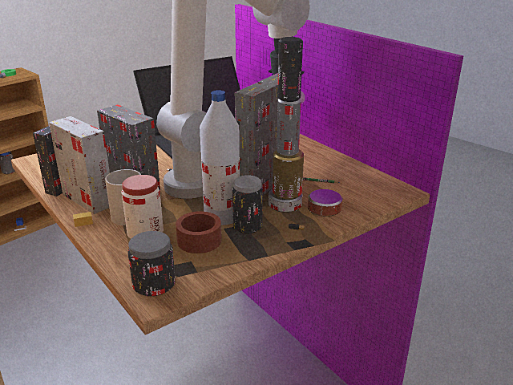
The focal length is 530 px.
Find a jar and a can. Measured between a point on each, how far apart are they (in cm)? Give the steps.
Jar: pixel (142, 204), depth ≈ 115.0 cm
Can: pixel (288, 127), depth ≈ 122.4 cm
Offset in the image plane ≈ 36.6 cm
Depth offset = 122.4 − 115.0 = 7.4 cm
Straight-line distance = √(offset in the image plane² + depth offset²) = √(36.6² + 7.4²) = 37.3 cm
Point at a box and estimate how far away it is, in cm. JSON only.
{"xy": [129, 140], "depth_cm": 131.1}
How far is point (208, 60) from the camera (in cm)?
181.9
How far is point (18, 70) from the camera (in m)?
2.679
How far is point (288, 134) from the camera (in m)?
1.232
